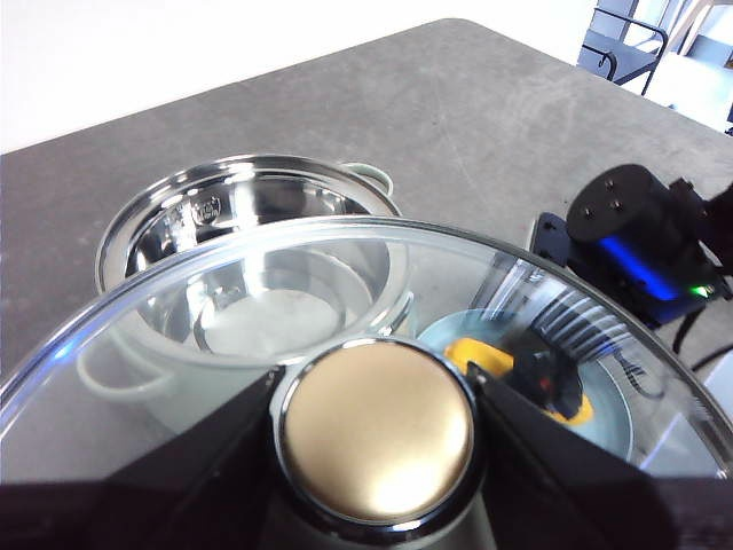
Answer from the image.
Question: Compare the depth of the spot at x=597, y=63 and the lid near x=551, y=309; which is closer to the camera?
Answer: lid near x=551, y=309

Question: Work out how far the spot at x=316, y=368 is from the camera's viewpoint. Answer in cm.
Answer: 10.7

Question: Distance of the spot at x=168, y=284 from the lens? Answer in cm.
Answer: 17.8

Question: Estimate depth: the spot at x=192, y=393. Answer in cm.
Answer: 17.2

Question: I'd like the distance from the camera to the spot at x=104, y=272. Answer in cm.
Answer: 38.5

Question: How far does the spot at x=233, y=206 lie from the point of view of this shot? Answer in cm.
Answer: 49.2

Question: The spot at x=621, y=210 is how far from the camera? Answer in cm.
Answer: 28.8

